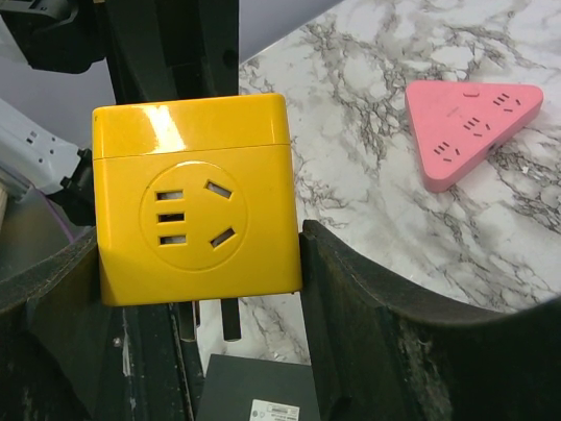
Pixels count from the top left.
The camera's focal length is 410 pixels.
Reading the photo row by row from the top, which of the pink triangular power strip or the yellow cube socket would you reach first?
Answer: The pink triangular power strip.
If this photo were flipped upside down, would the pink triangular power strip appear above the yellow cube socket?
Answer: No.
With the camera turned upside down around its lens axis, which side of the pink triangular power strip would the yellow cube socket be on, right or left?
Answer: Right.
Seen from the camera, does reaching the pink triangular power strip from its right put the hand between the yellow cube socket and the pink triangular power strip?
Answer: No.
